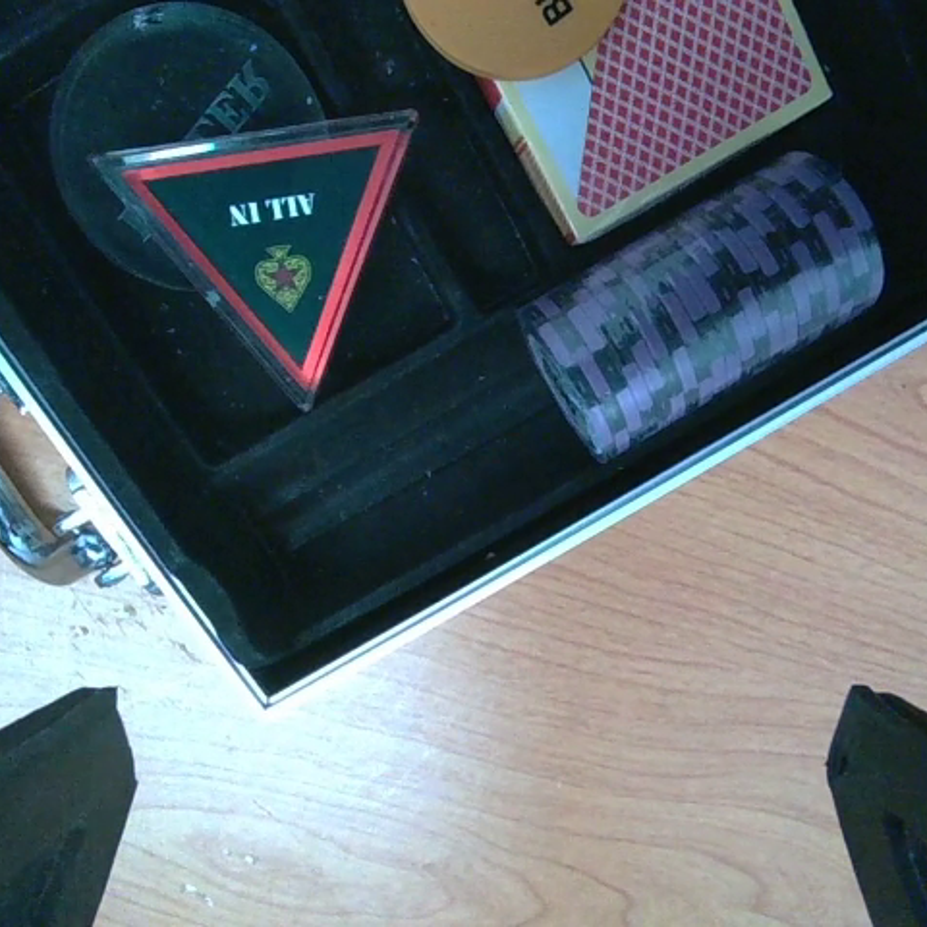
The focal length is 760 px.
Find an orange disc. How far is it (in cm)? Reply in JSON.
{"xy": [505, 39], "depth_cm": 15.4}
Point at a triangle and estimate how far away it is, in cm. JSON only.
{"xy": [269, 217], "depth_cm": 16.8}
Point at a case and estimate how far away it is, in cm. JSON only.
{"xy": [325, 532], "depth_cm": 19.8}
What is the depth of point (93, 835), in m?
0.09
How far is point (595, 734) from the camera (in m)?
0.22
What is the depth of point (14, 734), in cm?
7.6
